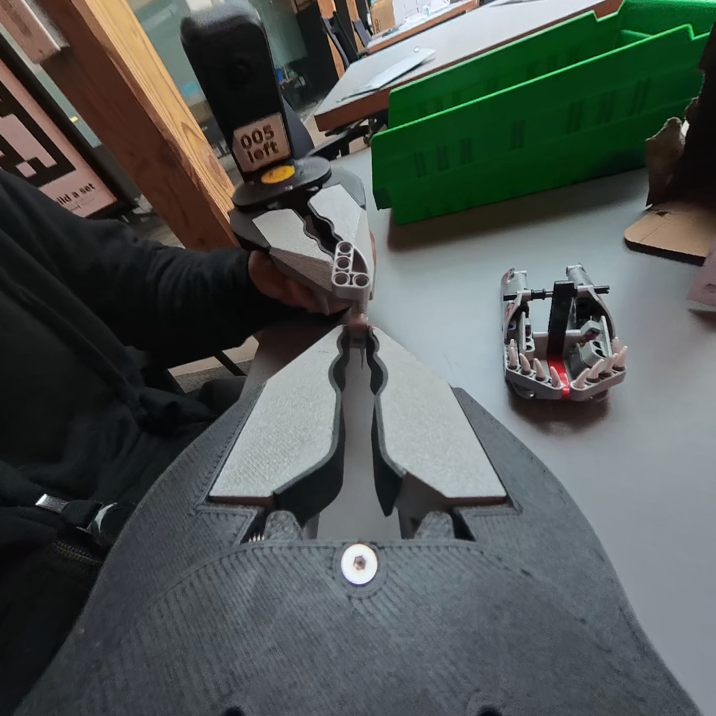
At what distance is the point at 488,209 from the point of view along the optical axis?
1.108 ft

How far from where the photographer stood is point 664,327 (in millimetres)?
186

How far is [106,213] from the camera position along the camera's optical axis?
0.596m

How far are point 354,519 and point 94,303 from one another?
0.326 metres

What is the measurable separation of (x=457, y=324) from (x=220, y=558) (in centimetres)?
22.6

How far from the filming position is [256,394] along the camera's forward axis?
9.2 centimetres

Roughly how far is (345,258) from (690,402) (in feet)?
0.627

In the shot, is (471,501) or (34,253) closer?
(471,501)

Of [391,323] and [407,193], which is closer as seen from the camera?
[391,323]

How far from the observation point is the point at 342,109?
2.043 feet

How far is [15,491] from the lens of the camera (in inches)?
8.17

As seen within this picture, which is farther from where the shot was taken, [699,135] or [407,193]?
[407,193]

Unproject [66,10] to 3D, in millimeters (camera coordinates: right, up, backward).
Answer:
(-562, 671, -579)

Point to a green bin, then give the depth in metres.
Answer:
(523,128), 0.281 metres

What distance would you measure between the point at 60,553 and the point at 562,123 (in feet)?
1.752

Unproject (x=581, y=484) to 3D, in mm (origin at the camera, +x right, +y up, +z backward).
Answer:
(110, -62, -148)

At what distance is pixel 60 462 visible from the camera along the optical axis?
0.245m

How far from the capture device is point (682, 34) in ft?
0.731
